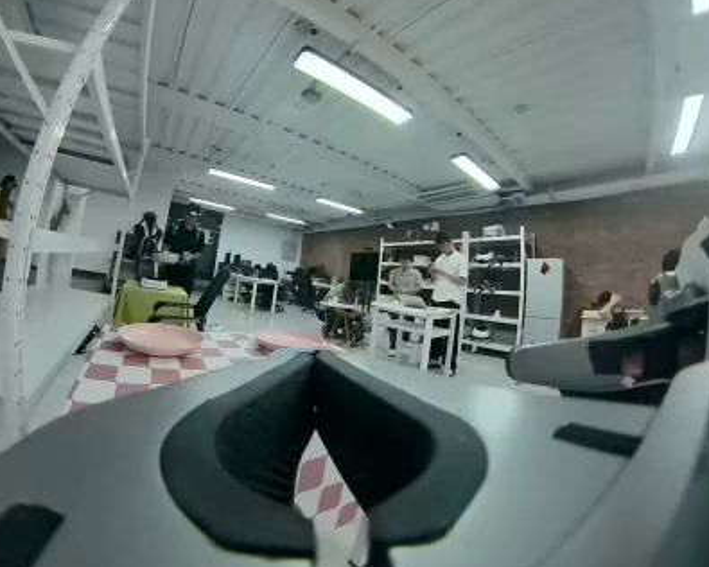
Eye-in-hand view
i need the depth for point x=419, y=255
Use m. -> 5.6 m
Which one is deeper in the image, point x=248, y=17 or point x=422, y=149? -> point x=422, y=149
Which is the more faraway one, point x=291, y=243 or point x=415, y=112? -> point x=291, y=243
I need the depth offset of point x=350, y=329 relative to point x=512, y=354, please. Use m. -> 4.3 m
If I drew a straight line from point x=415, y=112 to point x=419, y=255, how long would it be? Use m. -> 3.4 m
